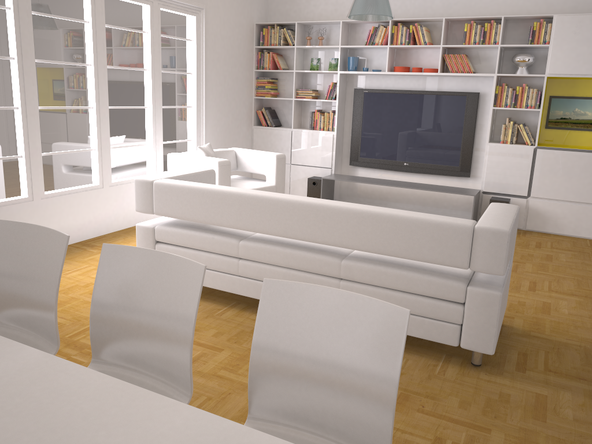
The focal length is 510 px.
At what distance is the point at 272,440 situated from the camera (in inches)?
46.5

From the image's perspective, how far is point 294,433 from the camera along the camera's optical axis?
5.27 ft

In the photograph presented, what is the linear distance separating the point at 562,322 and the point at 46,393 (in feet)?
11.3

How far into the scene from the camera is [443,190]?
6228 mm

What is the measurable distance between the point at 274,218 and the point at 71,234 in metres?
2.63

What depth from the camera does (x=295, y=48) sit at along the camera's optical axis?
715 centimetres

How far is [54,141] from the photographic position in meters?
4.72

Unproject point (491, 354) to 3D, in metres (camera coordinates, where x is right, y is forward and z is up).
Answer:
(1.09, 2.86, -0.80)

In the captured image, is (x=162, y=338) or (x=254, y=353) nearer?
(x=254, y=353)

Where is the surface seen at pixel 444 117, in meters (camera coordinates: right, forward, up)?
(1.92, 6.61, 1.22)

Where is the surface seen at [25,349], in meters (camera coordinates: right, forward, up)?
(-0.81, 1.54, -0.42)

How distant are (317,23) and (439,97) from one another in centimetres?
197

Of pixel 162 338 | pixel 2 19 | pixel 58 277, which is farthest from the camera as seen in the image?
pixel 2 19

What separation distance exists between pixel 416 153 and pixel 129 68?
3.74 meters

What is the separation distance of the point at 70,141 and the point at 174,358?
3.73 meters

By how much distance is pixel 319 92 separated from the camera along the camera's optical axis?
7.41 metres

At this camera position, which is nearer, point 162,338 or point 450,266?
point 162,338

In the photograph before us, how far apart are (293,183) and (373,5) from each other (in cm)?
325

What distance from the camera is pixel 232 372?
9.24 feet

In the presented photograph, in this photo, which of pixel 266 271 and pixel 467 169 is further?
pixel 467 169

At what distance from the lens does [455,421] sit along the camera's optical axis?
2463 millimetres

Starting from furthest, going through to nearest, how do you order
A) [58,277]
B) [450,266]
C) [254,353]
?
[450,266], [58,277], [254,353]

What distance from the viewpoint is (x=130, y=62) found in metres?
5.43
